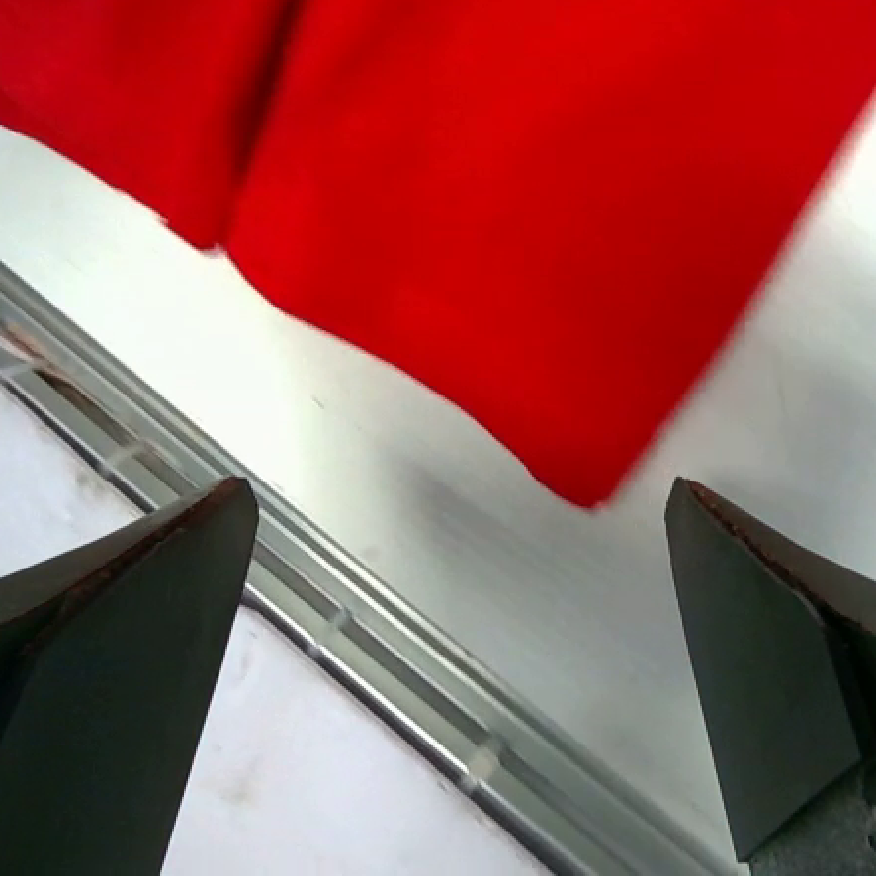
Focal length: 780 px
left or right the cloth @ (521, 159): right
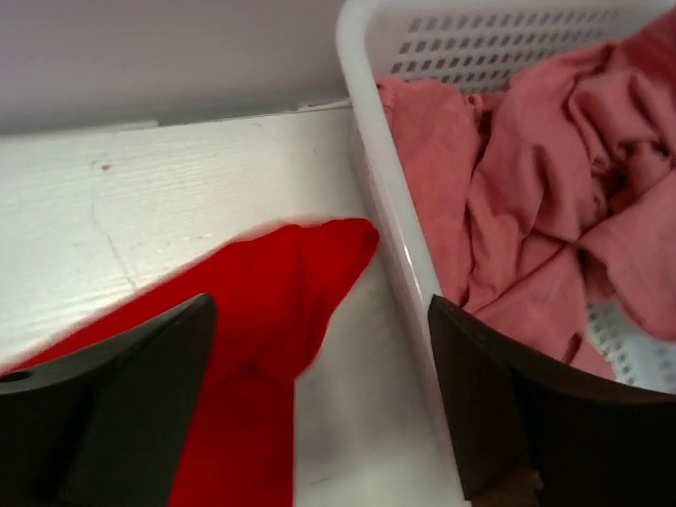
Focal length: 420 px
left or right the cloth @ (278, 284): left
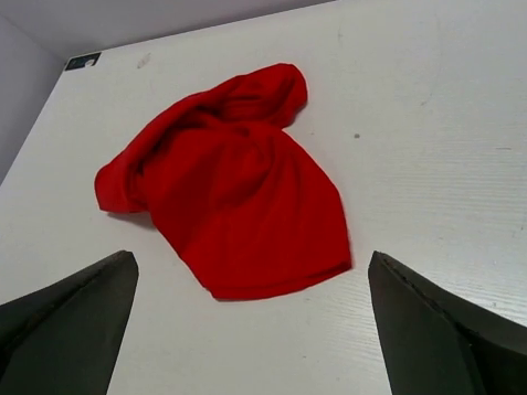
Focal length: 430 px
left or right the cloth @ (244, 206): left
